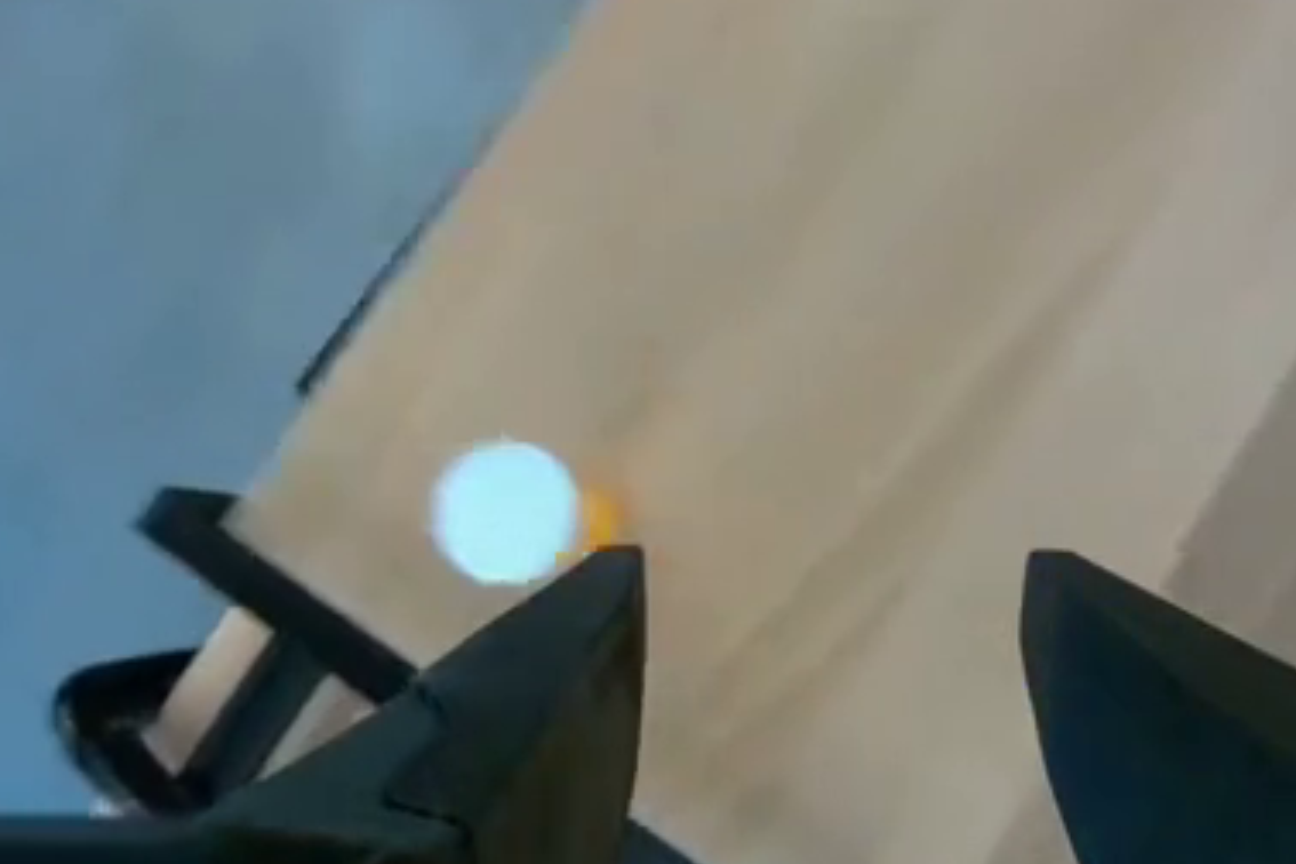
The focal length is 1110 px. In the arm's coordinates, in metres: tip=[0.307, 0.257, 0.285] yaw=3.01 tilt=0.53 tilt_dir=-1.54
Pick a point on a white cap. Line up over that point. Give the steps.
White cap: at (509, 498)
Spot straight below the gripper: (863, 608)
Offset right in the image: about -0.064 m
Offset up in the image: about 0.020 m
Image right, in the arm's axes = (cos(yaw), sin(yaw)) = (cos(3.01), sin(3.01)) = (-0.991, 0.131)
Image up, in the arm's axes = (-sin(yaw), cos(yaw)) = (-0.131, -0.991)
Move = offset right * image right + offset up * image up = -0.064 * (-0.991, 0.131) + 0.020 * (-0.131, -0.991) = (0.061, -0.028) m
Target = tip + move = (0.307, 0.257) + (0.061, -0.028) = (0.368, 0.229) m
Length of the move = sqrt(0.061^2 + (-0.028)^2) = 0.067 m
Lined up to begin with (within 0.02 m)? 0.067 >= 0.02, so no
